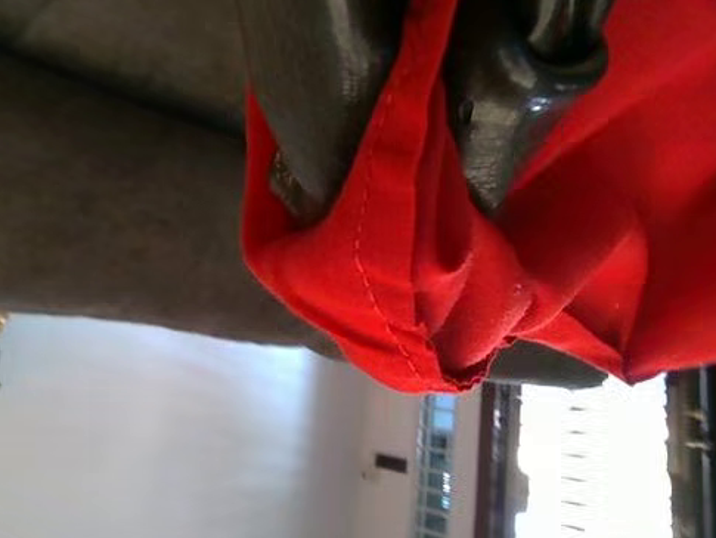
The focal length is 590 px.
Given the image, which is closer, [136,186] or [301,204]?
[301,204]

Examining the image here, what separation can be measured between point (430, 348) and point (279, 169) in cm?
3.5

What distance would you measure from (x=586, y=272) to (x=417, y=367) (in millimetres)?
44

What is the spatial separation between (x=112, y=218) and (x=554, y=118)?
0.534m

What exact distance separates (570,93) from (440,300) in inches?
1.13

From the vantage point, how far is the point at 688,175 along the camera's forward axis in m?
0.115

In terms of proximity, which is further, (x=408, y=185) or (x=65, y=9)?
(x=65, y=9)

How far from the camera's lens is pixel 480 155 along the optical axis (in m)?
0.061

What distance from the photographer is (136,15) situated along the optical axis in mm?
527

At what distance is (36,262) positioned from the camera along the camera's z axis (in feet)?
1.692

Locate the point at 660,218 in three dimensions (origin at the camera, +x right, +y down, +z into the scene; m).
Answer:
(0.064, -0.011, 0.121)

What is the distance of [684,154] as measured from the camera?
11.1cm

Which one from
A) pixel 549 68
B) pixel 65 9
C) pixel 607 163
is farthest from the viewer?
pixel 65 9

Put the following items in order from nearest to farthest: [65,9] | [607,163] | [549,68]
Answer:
[549,68] → [607,163] → [65,9]

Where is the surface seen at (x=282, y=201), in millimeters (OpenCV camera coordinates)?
(-9, -8, 74)

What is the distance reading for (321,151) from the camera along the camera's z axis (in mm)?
62

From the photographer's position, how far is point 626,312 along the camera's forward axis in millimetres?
141

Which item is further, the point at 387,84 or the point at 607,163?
the point at 607,163

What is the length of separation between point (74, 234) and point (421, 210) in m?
0.526

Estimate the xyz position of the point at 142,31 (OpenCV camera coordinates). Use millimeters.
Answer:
(-199, -219, 537)

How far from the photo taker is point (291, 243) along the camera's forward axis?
0.071 metres

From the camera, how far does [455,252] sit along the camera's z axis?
0.064 metres

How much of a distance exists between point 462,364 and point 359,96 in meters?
0.055
